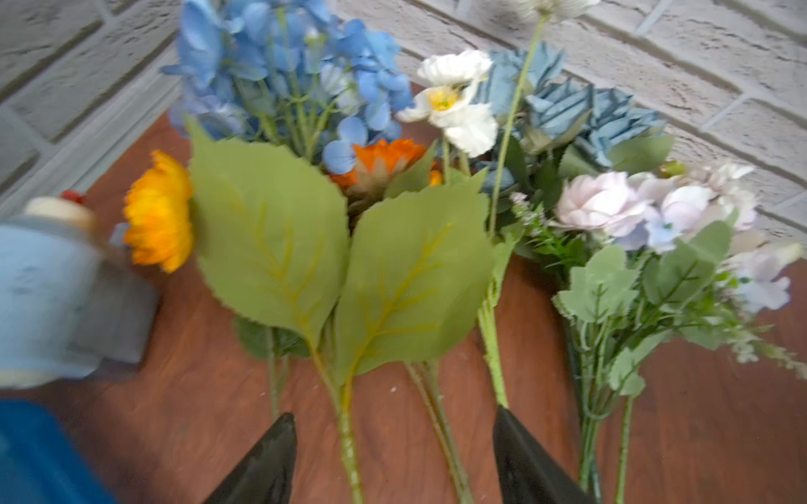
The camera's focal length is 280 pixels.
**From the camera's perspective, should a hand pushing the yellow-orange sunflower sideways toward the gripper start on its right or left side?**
Left.

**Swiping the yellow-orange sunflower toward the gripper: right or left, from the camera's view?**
Right.

